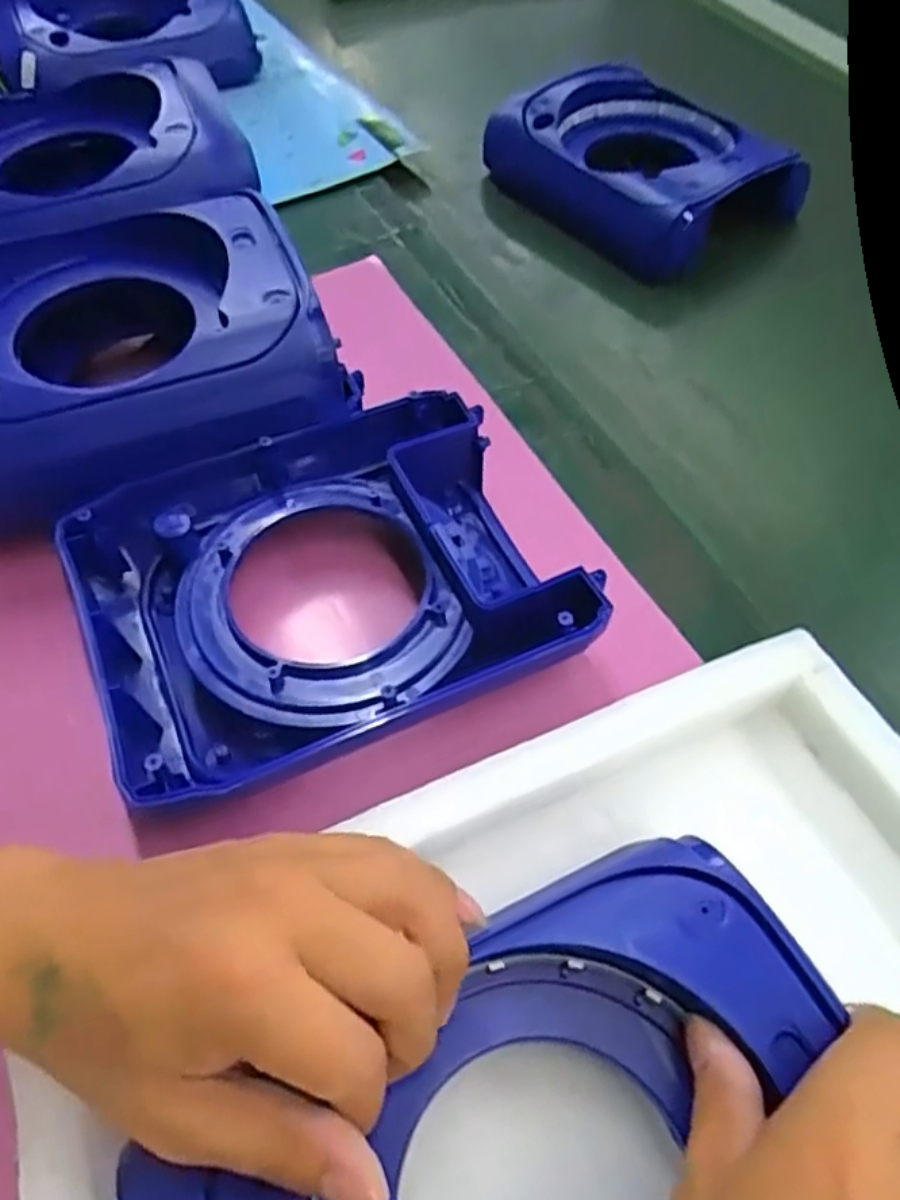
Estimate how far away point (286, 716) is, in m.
0.36
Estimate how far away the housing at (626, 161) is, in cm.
66.7
